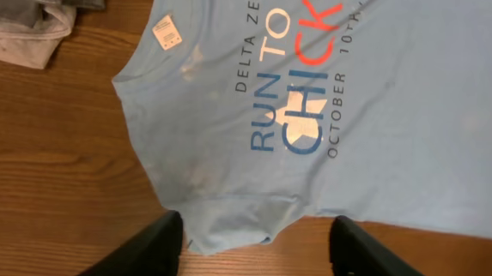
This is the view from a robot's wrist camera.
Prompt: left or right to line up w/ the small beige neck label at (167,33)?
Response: left

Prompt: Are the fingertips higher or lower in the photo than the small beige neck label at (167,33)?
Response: lower

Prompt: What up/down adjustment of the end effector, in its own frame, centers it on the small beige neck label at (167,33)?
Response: 2.5 cm up

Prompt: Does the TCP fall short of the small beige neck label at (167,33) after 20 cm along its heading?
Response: yes

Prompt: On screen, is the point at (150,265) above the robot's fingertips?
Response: no

